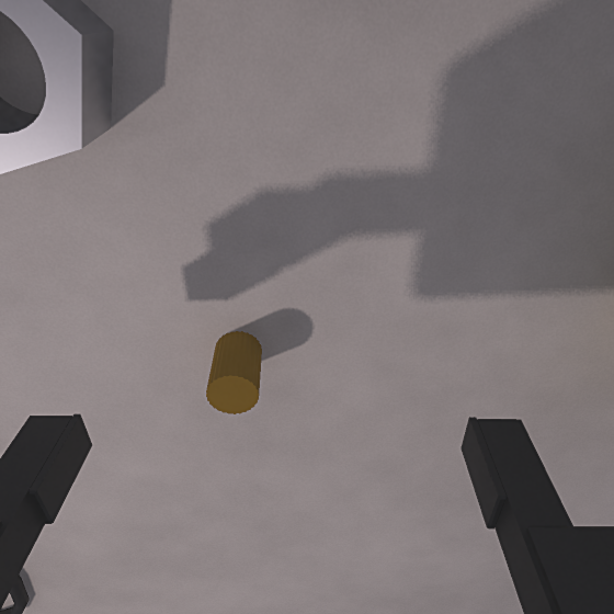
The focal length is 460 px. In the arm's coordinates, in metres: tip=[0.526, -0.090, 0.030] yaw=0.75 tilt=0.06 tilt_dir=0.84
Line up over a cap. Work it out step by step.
Cap: pixel (235, 373)
Going straight down, the gripper lands at: (277, 326)
Error right in the image ≈ -0.013 m
Error up in the image ≈ -0.002 m
Image right, in the arm's axes = (cos(yaw), sin(yaw)) = (cos(0.75), sin(0.75)) = (0.732, 0.682)
Image up, in the arm's axes = (-sin(yaw), cos(yaw)) = (-0.682, 0.732)
Move = error right · image right + error up · image up = -0.013 · (0.732, 0.682) + (-0.002) · (-0.682, 0.732) = (-0.008, -0.010) m
New position = tip + move = (0.526, -0.090) + (-0.008, -0.010) = (0.518, -0.100) m
Length of the move = √((-0.008)² + (-0.010)²) = 0.013 m
Lined up before the move (within 0.02 m)? 0.013 < 0.02, so yes
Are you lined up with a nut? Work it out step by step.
Nut: pixel (69, 78)
Going straight down, the gripper lands at: (277, 326)
Error right in the image ≈ -0.039 m
Error up in the image ≈ 0.077 m
Image right, in the arm's axes = (cos(yaw), sin(yaw)) = (cos(0.75), sin(0.75)) = (0.732, 0.682)
Image up, in the arm's axes = (-sin(yaw), cos(yaw)) = (-0.682, 0.732)
Move = error right · image right + error up · image up = -0.039 · (0.732, 0.682) + 0.077 · (-0.682, 0.732) = (-0.081, 0.030) m
New position = tip + move = (0.526, -0.090) + (-0.081, 0.030) = (0.445, -0.060) m
Length of the move = √((-0.081)² + 0.030²) = 0.086 m
Lined up (within 0.02 m)? 0.086 ≥ 0.02, so no
